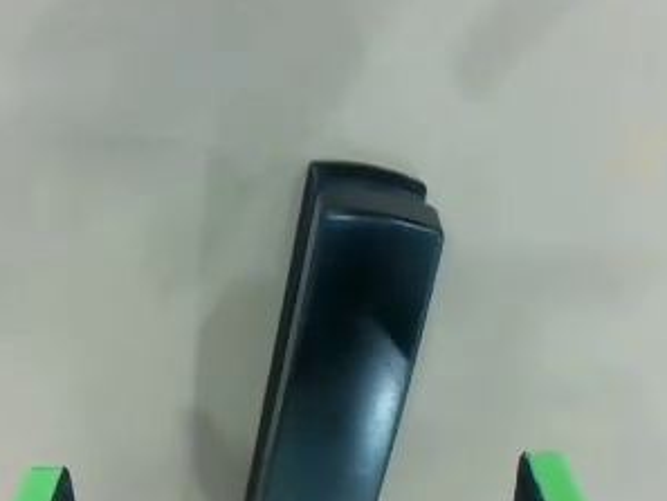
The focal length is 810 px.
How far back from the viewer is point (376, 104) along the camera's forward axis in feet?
0.72

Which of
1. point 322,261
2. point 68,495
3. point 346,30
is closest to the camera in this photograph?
point 68,495

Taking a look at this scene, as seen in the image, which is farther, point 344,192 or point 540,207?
point 540,207

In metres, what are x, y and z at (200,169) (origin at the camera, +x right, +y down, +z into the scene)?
(-0.036, -0.022, 0.219)

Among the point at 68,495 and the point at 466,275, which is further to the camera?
the point at 466,275

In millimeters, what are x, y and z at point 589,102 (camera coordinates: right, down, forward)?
(74, -42, 224)

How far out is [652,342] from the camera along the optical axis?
0.23m

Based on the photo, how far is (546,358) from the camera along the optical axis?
23.2 centimetres

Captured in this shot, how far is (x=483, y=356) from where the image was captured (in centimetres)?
23.0

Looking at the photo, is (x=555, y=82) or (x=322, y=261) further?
(x=555, y=82)

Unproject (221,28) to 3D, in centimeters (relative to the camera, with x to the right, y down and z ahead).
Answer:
(-3.0, -6.1, 21.5)

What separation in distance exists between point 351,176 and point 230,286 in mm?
46

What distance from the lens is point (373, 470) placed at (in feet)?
0.61

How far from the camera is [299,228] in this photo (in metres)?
0.21

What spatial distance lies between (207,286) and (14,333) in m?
0.06

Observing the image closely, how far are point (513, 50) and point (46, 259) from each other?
0.14 m

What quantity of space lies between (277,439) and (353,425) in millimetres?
18

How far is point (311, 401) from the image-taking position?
7.15 inches

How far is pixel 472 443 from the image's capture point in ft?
0.77

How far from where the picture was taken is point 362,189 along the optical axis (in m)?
0.19

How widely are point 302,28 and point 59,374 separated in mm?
119

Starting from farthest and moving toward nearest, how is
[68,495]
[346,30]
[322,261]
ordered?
[346,30], [322,261], [68,495]
